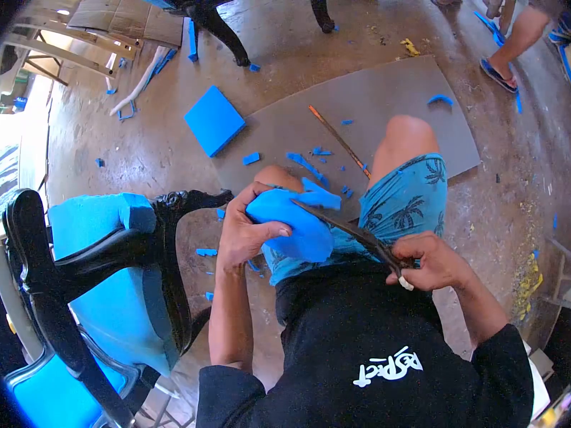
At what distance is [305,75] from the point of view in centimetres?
64.4

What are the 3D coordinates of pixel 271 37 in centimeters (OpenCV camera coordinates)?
(-6.6, -67.9, 63.9)

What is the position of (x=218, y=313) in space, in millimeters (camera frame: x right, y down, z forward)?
(-109, 161, 319)

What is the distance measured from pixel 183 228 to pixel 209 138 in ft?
1.216

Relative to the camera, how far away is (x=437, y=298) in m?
0.650

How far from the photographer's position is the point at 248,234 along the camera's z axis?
0.283 meters

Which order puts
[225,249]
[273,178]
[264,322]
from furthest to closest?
[264,322] > [273,178] > [225,249]

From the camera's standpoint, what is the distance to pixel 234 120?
0.685m

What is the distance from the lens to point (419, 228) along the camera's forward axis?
35.3cm

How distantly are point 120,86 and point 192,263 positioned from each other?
108.1 centimetres

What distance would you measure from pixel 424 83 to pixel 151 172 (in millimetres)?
1151

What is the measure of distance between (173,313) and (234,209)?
311mm

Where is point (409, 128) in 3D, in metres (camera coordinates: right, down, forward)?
(0.236, -0.164, 0.347)

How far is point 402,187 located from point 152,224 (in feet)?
1.542

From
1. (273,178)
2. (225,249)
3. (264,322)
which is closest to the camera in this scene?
(225,249)

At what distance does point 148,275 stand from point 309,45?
2.782 ft

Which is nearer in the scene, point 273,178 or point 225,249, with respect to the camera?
point 225,249

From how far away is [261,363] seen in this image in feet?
2.936

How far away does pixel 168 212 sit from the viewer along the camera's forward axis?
39.9 cm

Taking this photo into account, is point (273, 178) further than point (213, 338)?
Yes

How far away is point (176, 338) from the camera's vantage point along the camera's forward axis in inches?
15.98

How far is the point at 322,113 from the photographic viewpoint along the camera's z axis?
64.4 centimetres
